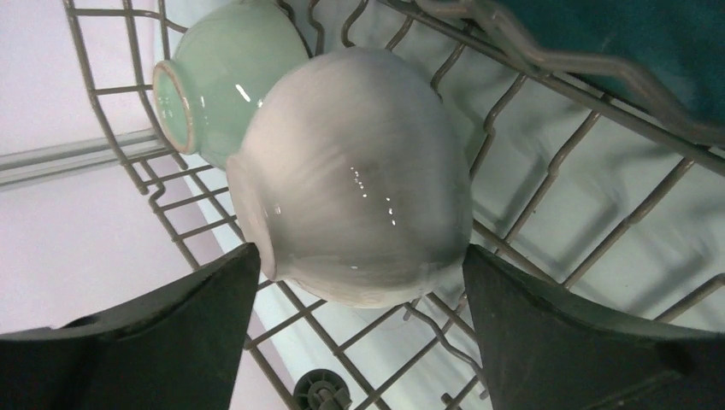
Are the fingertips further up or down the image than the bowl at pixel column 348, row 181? down
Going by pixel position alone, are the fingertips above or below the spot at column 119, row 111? below
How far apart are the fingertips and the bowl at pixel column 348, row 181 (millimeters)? 42
